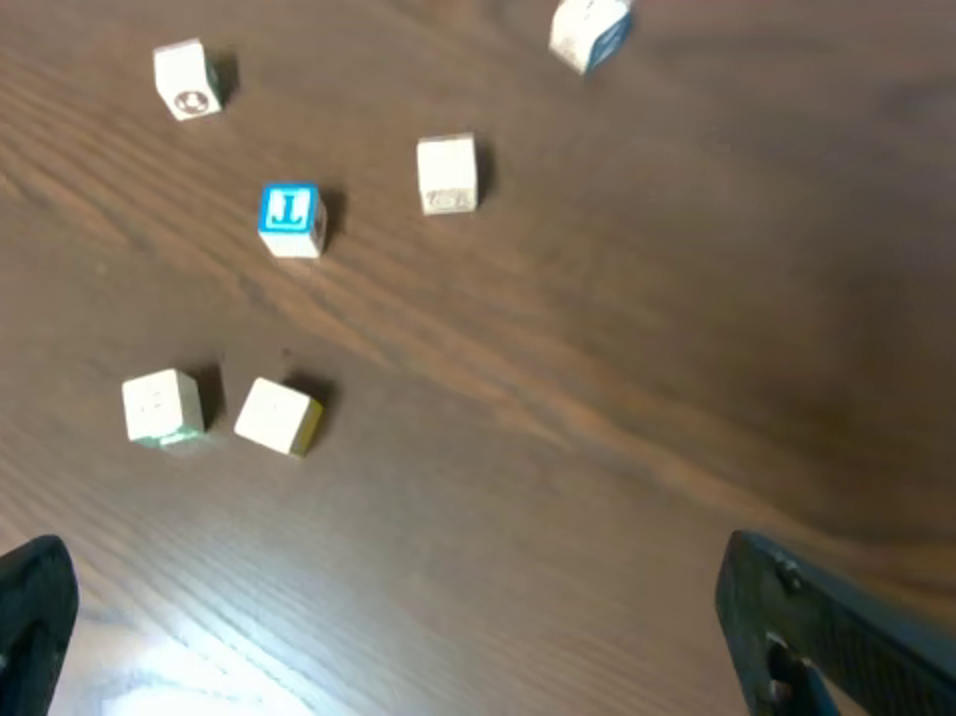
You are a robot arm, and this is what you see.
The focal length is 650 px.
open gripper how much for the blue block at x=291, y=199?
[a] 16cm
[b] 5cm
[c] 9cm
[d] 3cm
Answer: [d] 3cm
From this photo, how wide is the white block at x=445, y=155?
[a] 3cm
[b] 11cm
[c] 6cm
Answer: [a] 3cm
